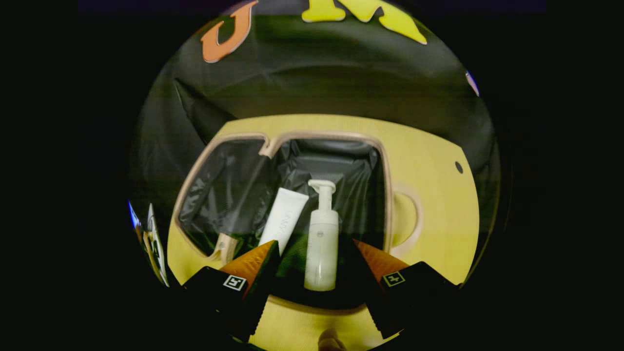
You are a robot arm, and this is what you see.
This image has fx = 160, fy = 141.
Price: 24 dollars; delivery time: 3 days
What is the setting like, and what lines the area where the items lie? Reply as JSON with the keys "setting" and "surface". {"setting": "a yellow object with a framed opening", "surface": "shiny black lining"}
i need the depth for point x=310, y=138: 28.9 cm
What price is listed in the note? The listed price is 24 dollars.
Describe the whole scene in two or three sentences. A round, wide-angle view shows a white pump bottle and a white tube lying in a black-lined opening of a yellow object. Two gripper fingers with orange and black parts and square markers reach in from the bottom. Large orange and yellow letter shapes appear at the top, and the area around the round view is black.
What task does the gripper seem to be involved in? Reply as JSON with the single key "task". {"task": "picking up or placing a white pump bottle and a white tube"}
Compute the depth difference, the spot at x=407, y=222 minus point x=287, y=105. -16.0 cm
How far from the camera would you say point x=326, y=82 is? 37.7 cm
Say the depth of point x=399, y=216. 27.4 cm
